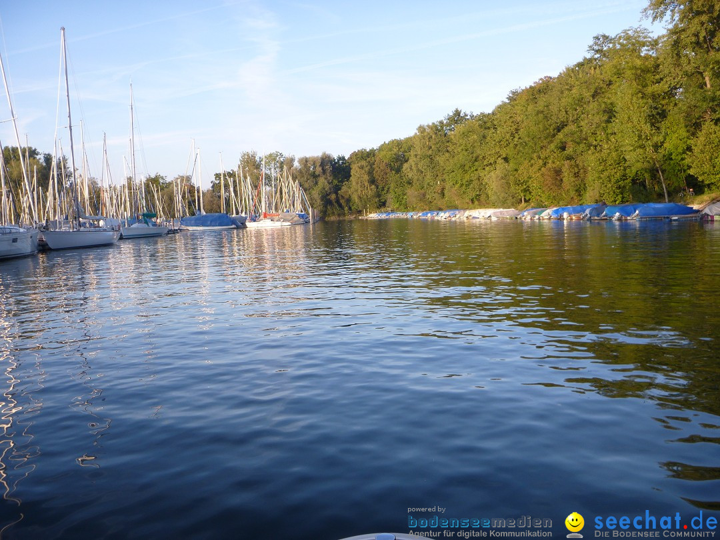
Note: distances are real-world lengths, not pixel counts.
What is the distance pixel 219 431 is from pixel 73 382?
4.89m

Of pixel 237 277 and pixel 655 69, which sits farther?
pixel 655 69

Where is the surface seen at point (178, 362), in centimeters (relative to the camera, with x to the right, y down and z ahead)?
(-413, 210, 1327)

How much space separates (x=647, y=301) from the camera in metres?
17.9

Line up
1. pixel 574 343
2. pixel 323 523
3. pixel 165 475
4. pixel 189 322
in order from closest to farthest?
pixel 323 523 < pixel 165 475 < pixel 574 343 < pixel 189 322

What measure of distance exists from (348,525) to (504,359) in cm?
709

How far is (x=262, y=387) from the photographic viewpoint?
434 inches

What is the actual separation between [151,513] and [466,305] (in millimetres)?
13843

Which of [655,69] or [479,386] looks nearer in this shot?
[479,386]

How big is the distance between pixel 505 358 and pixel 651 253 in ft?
75.0

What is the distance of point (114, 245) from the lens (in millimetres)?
68188

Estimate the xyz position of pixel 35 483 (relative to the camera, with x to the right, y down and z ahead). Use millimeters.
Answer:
(-4069, 2672, 7328)

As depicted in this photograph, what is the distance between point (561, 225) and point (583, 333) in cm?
6088

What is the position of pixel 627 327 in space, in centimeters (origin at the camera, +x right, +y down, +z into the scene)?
(669, 143, 1462)

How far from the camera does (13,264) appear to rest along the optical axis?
44062mm

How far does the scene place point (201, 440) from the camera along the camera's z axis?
8539mm

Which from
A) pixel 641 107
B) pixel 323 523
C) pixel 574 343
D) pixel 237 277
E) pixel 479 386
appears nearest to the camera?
pixel 323 523

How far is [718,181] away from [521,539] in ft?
241

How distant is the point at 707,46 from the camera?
64812 mm

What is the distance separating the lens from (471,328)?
15.4 m

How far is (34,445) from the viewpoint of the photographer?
8625 mm

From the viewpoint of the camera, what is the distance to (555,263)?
2930 cm

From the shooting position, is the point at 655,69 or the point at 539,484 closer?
the point at 539,484
